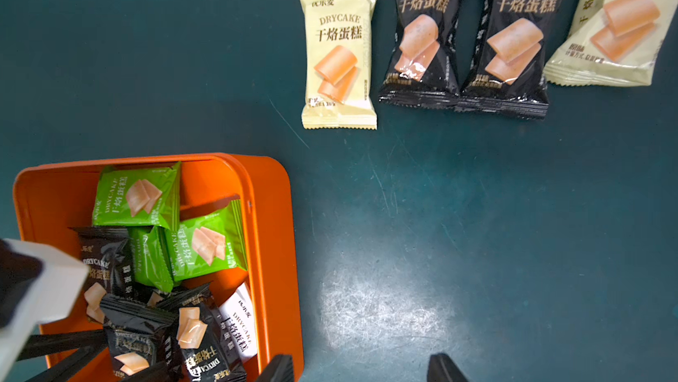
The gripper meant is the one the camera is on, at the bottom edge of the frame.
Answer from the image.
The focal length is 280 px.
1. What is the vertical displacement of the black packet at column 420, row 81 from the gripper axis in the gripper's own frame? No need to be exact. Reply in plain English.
Relative to where the jaws point in the wrist view, the black packet at column 420, row 81 is 8 centimeters up.
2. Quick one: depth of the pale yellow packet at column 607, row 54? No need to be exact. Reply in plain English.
The pale yellow packet at column 607, row 54 appears at a camera distance of 16 centimeters.
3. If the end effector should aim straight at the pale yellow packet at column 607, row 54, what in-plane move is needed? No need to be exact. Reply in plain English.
Aiming the tool tip at the pale yellow packet at column 607, row 54 without moving forward requires 15 centimeters to the right and 10 centimeters up.
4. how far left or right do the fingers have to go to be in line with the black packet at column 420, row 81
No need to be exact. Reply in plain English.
Laterally, the black packet at column 420, row 81 lies away from the gripper tips by 5 centimeters to the right.
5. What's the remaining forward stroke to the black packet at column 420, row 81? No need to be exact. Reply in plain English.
The black packet at column 420, row 81 lies ahead of the gripper tips, along the gripper axis, by 13 centimeters.
